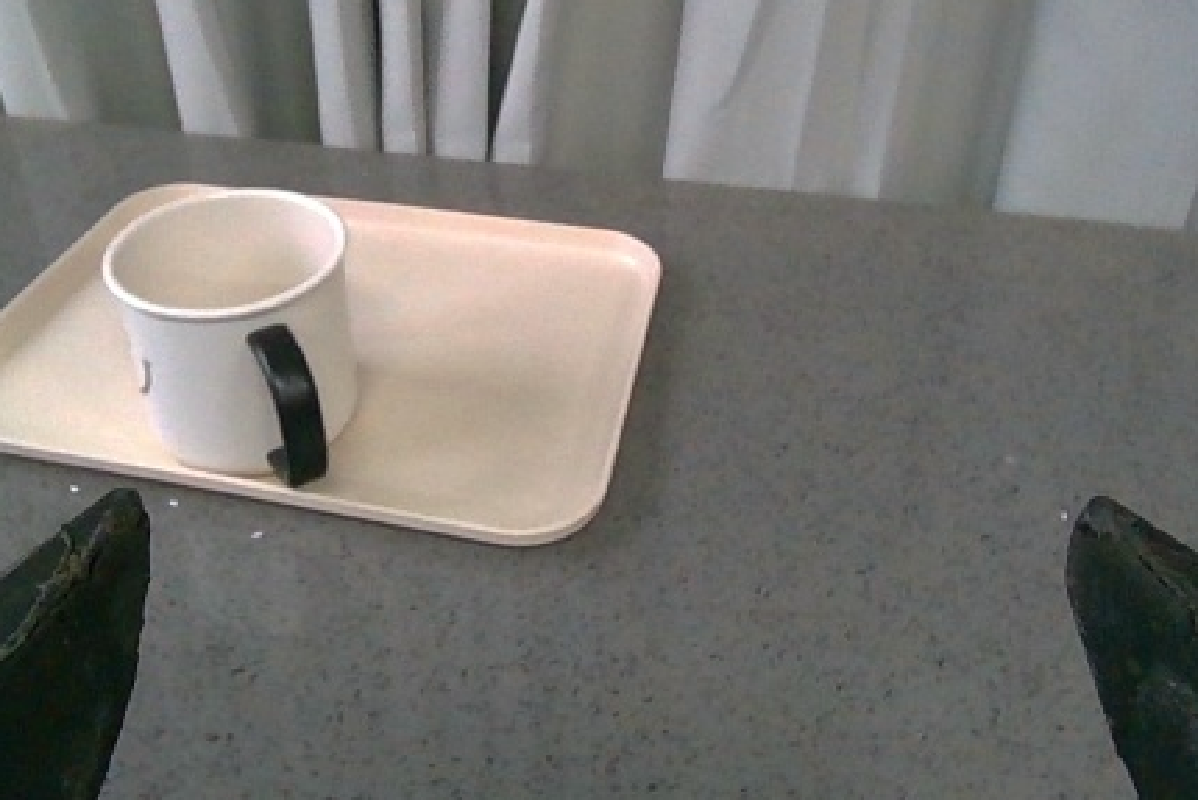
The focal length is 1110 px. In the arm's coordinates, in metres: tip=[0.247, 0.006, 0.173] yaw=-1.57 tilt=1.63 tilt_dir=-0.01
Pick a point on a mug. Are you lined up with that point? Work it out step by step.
Mug: pixel (224, 280)
Where the gripper would land if lowered straight down: below the image
Error right in the image ≈ -0.139 m
Error up in the image ≈ 0.351 m
Image right, in the arm's axes = (cos(yaw), sin(yaw)) = (cos(-1.57), sin(-1.57)) = (0.001, -1.000)
Image up, in the arm's axes = (-sin(yaw), cos(yaw)) = (1.000, 0.001)
Move = error right × image right + error up × image up = -0.139 × (0.001, -1.000) + 0.351 × (1.000, 0.001) = (0.351, 0.139) m
Target = tip + move = (0.247, 0.006) + (0.351, 0.139) = (0.598, 0.145) m
Distance to move = √(0.351² + 0.139²) = 0.378 m
Lined up (within 0.02 m)? 0.378 ≥ 0.02, so no
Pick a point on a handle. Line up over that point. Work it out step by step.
Handle: pixel (299, 461)
Where the gripper would land if lowered straight down: below the image
Error right in the image ≈ -0.092 m
Error up in the image ≈ 0.254 m
Image right, in the arm's axes = (cos(yaw), sin(yaw)) = (cos(-1.57), sin(-1.57)) = (0.001, -1.000)
Image up, in the arm's axes = (-sin(yaw), cos(yaw)) = (1.000, 0.001)
Move = error right × image right + error up × image up = -0.092 × (0.001, -1.000) + 0.254 × (1.000, 0.001) = (0.254, 0.092) m
Target = tip + move = (0.247, 0.006) + (0.254, 0.092) = (0.501, 0.098) m
Distance to move = √(0.254² + 0.092²) = 0.270 m
Already lined up (within 0.02 m)? 0.270 ≥ 0.02, so no
